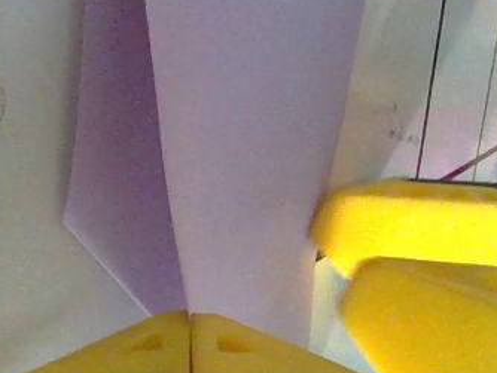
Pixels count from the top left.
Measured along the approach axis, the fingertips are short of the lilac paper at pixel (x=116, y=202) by 0.7 inches.
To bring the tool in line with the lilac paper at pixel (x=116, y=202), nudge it left.
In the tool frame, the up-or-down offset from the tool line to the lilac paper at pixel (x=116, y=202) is 0.6 inches up.
